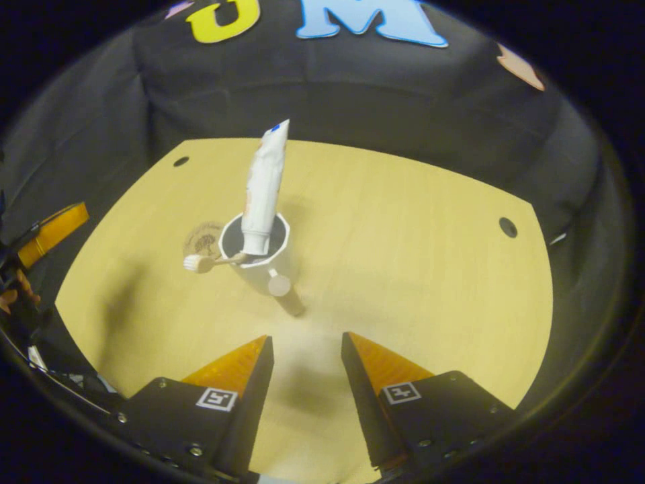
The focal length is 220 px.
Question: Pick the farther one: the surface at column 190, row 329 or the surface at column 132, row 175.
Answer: The surface at column 132, row 175 is more distant.

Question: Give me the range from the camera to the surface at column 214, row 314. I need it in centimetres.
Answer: Close to 25.9 centimetres.

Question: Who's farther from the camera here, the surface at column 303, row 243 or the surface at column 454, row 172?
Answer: My answer is the surface at column 454, row 172.

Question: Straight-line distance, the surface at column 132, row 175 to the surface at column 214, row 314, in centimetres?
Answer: Roughly 122.7 centimetres in a straight line.

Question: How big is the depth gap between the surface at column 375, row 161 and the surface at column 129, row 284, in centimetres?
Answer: My estimate is 21.5 centimetres.

